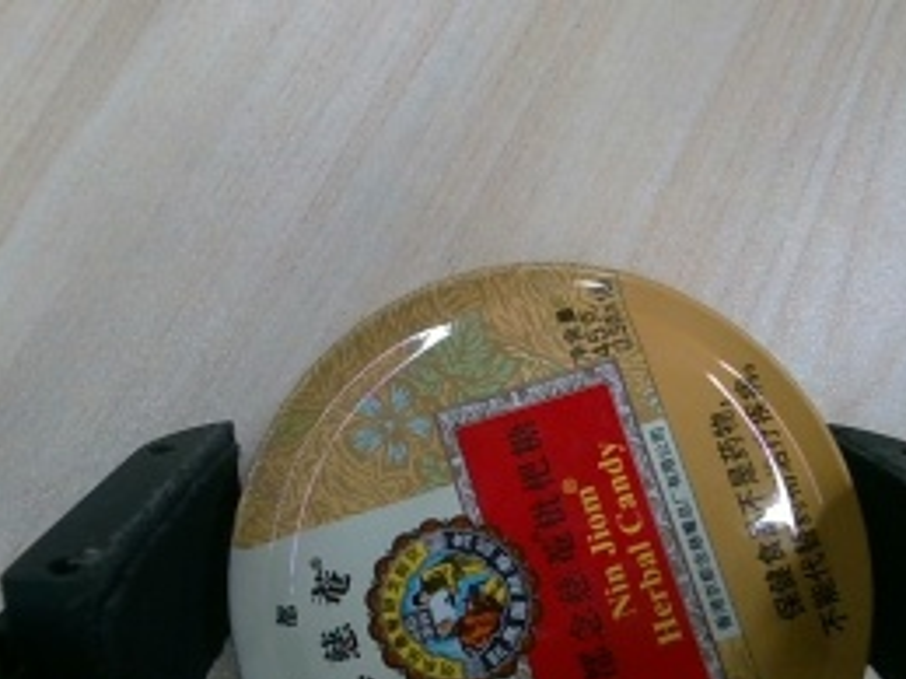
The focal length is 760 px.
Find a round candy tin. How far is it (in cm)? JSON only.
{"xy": [554, 565], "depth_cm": 8.2}
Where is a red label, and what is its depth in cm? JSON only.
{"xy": [620, 673], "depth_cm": 8.1}
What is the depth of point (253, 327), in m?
0.110
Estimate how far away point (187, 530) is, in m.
0.076
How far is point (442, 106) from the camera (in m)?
0.116
